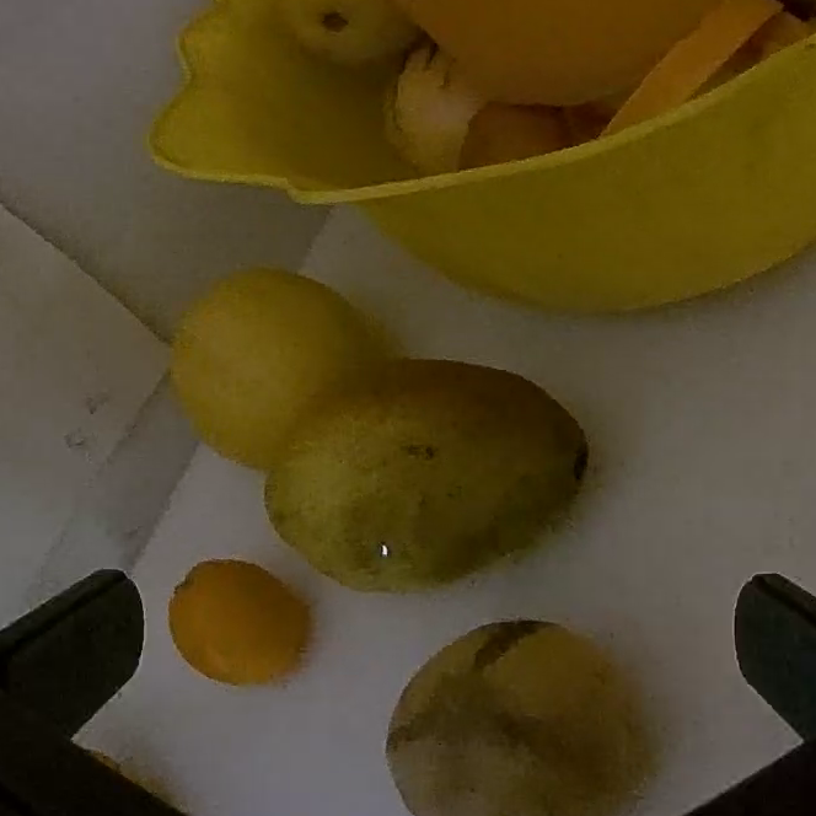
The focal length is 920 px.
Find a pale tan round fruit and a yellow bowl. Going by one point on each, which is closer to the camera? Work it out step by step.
Pale tan round fruit: at (267, 343), depth ~ 23.2 cm
Yellow bowl: at (683, 204), depth ~ 17.0 cm
Compare the depths: 17.0 < 23.2
Answer: yellow bowl
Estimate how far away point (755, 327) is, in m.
0.217
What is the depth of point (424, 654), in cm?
21.7
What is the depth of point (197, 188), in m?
0.275
